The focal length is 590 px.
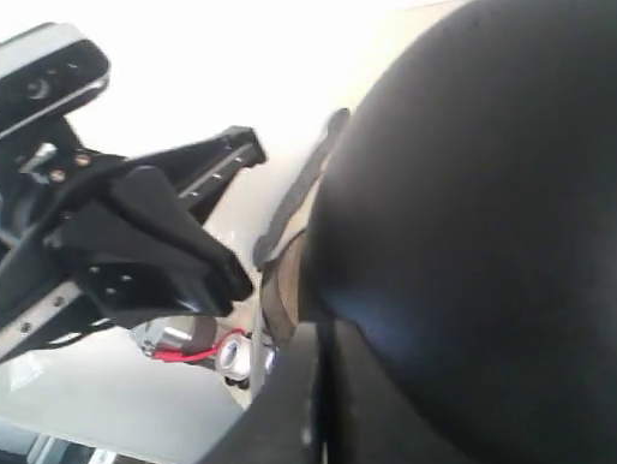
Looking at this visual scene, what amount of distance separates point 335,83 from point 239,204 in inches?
11.35

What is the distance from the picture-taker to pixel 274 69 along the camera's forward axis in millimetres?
1010

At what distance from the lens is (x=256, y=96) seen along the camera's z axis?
100.0 cm

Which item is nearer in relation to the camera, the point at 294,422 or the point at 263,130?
the point at 294,422

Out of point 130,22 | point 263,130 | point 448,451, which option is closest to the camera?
point 448,451

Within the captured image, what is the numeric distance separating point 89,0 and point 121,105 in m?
0.150

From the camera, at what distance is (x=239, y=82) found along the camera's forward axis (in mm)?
980

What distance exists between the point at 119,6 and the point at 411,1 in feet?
1.589

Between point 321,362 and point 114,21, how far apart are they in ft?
2.895

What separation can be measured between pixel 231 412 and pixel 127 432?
18.3cm

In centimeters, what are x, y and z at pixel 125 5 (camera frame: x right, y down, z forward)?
(-26.8, -33.2, 86.9)

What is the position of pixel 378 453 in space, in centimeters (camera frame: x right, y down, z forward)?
(0.9, 2.7, 7.3)

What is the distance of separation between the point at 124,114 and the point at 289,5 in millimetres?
341

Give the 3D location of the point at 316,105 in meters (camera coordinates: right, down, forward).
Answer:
(0.014, -0.230, 1.064)

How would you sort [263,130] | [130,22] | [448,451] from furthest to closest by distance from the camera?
[263,130] → [130,22] → [448,451]

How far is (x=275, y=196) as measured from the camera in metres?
1.053

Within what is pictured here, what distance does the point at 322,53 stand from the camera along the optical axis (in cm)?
105.3

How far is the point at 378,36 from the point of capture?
1091 millimetres

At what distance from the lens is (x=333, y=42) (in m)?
1.060

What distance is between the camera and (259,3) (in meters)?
0.974

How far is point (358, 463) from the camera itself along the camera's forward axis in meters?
0.071

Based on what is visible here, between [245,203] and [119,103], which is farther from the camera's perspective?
[245,203]

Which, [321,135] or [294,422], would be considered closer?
[294,422]
